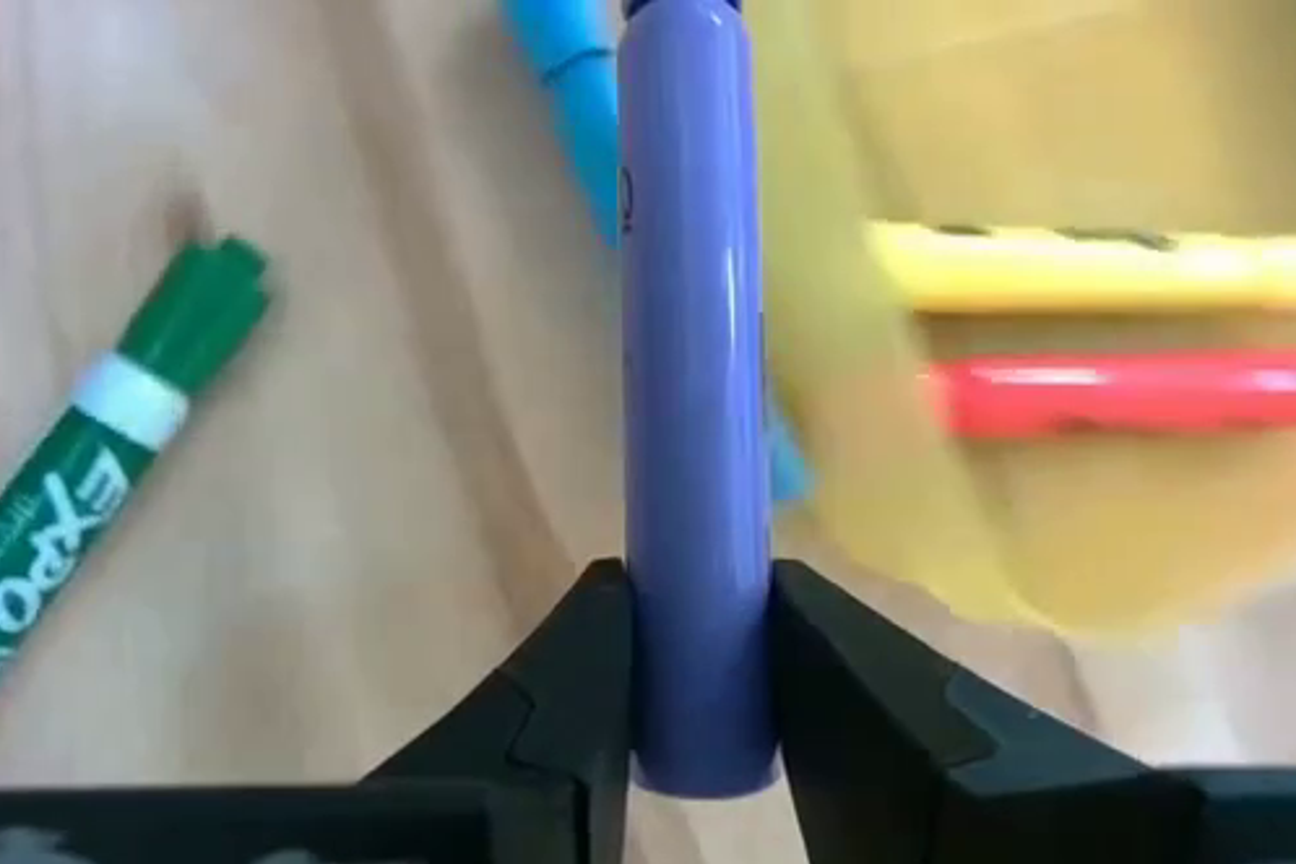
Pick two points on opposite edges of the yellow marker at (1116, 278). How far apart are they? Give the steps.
True span: about 1.7 cm
Opposite edges: (1116, 311), (1118, 230)
Span in the image = sqrt((1118 - 1116)^2 + (311 - 230)^2) = 81 px
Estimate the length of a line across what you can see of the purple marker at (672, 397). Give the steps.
True span: about 1.6 cm
Opposite edges: (624, 399), (759, 396)
Span in the image = sqrt((759 - 624)^2 + (399 - 396)^2) = 135 px
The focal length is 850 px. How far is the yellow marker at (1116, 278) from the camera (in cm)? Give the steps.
Distance from the camera = focal length * true span / span in the image = 850 * 1.7 / 81 = 17.8 cm
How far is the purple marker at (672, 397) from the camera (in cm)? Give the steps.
Distance from the camera = focal length * true span / span in the image = 850 * 1.6 / 135 = 10.1 cm
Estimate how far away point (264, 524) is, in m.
0.157
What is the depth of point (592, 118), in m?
0.162
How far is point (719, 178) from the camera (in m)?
0.099
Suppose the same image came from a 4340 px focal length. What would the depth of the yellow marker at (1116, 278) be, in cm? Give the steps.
Distance from the camera = focal length * true span / span in the image = 4340 * 1.7 / 81 = 91.1 cm
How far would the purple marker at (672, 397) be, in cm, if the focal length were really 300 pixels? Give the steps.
Distance from the camera = focal length * true span / span in the image = 300 * 1.6 / 135 = 3.6 cm
